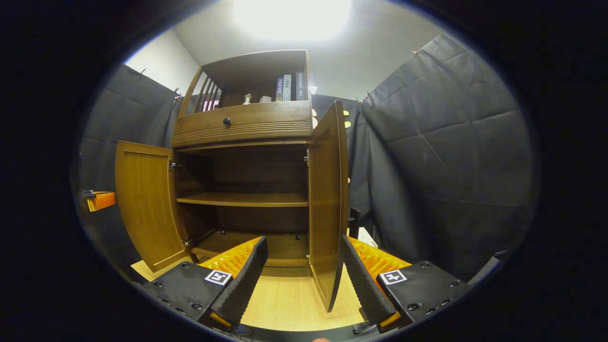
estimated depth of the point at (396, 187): 88.9 centimeters.
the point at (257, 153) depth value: 81.1 centimeters.
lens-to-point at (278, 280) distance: 47.5 centimeters.
